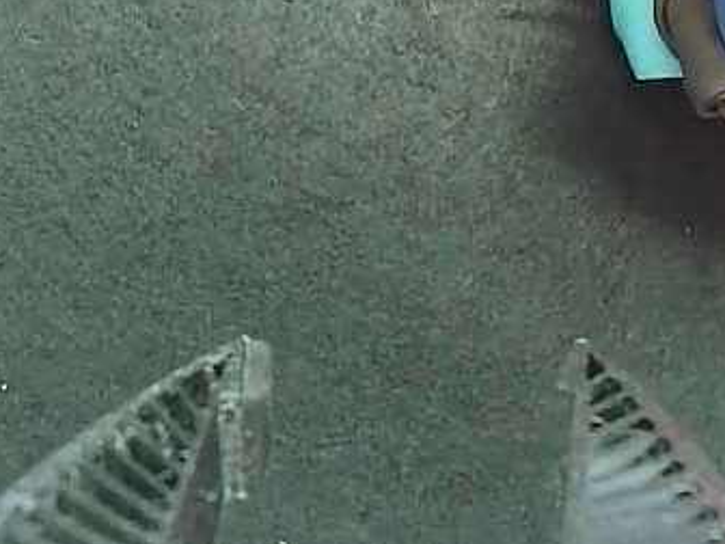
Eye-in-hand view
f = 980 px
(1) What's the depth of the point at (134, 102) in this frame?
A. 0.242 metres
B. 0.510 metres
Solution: A
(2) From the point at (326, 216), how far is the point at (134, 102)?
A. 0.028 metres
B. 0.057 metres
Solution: B
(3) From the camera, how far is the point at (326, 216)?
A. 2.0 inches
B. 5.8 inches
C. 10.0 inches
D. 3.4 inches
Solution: C
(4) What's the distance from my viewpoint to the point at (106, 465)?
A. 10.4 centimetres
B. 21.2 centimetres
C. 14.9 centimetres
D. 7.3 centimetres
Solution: A
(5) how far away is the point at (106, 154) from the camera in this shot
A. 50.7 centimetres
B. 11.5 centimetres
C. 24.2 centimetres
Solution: C
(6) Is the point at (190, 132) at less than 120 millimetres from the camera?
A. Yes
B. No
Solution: B
